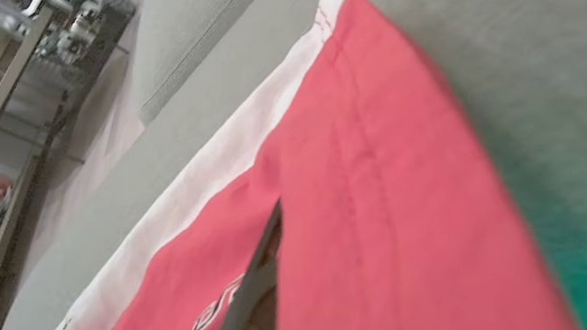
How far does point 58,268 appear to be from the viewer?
374 mm

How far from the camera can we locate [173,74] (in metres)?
0.533

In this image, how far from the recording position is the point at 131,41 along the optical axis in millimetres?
2617

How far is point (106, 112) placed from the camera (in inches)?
87.82

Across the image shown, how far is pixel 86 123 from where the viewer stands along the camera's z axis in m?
2.470

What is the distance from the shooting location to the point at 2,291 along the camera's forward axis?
2.265 m
